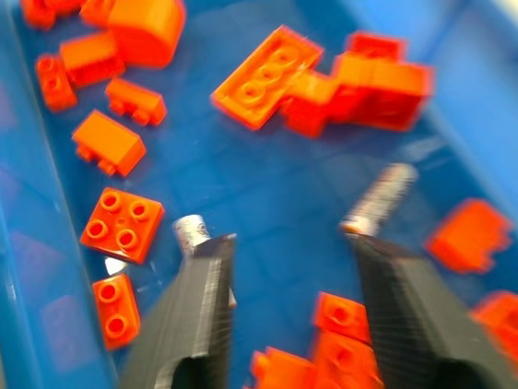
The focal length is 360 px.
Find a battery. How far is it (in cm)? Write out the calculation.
Position in the image: (383, 199)
Edge pixels: (367, 190), (393, 208)
Size in pixels = √((393 − 367)² + (208 − 190)²) = 32 px
Physical size ≈ 1.5 cm
Depth = focal length × physical size ÷ size in pixels = 360 × 1.5 ÷ 32 = 16.9 cm
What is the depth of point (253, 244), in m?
0.168
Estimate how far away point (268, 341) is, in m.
0.151
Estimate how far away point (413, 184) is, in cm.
17.8
